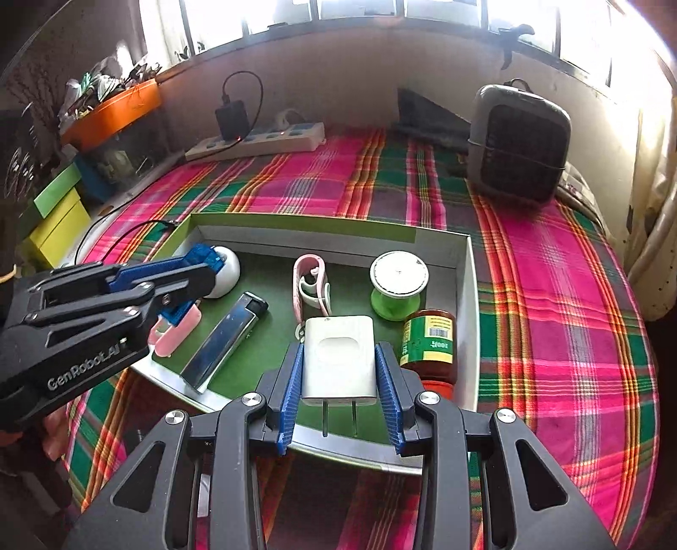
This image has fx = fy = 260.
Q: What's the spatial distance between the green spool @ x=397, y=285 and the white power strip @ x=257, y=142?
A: 13.5 inches or so.
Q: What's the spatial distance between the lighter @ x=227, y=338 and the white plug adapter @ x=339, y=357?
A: 3.4 inches or so.
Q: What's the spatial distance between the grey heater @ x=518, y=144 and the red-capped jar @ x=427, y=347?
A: 9.1 inches or so.
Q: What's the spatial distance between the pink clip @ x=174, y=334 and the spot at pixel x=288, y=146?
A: 12.3 inches or so.
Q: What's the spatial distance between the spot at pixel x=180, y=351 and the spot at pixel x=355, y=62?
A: 18.1 inches or so.
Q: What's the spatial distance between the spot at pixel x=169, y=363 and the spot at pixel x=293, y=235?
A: 5.4 inches or so.
